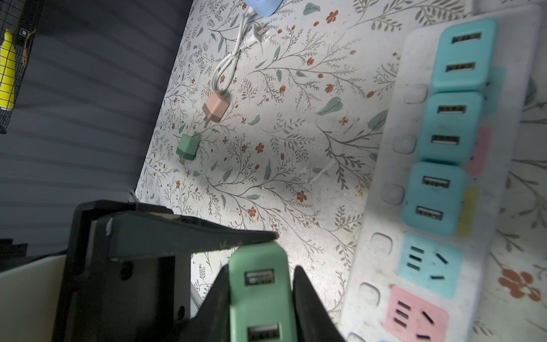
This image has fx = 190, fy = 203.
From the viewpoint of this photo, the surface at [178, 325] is 12.2 cm away.
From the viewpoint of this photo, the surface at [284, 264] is 8.0 cm away.
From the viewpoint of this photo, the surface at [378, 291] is 16.0 cm away.
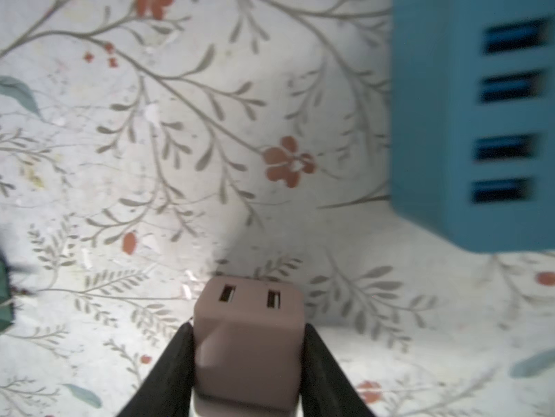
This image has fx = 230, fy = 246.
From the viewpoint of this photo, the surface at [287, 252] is 10.0 cm away.
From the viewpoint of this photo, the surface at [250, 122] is 8.8 cm away.
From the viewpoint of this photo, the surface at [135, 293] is 10.7 cm away.
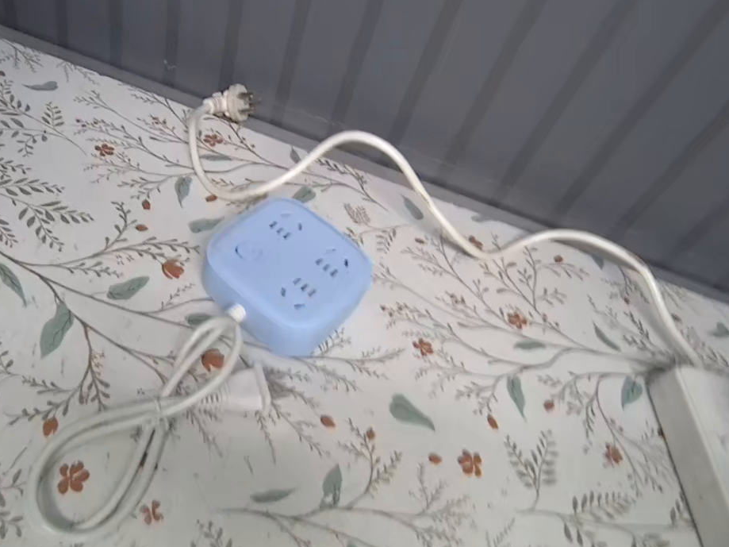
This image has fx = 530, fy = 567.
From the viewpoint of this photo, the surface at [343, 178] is 48.6 cm away.
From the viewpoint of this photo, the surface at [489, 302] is 44.8 cm away.
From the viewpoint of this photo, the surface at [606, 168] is 53.3 cm away.
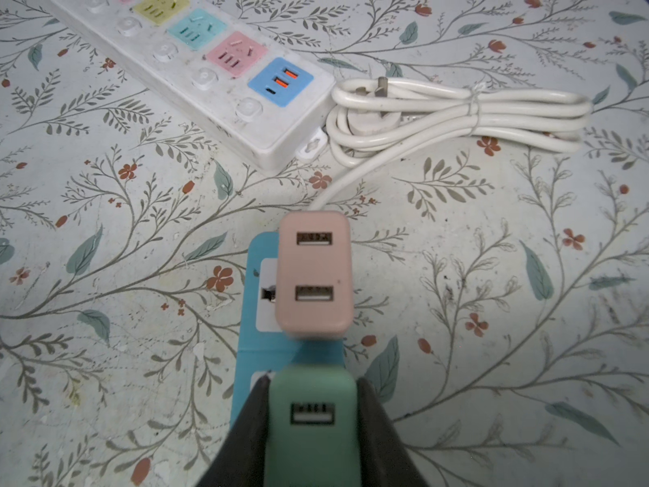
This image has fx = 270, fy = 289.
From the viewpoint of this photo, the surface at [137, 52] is 18.9 cm away.
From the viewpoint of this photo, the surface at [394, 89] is 18.4 cm away.
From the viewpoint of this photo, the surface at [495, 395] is 14.9 cm away.
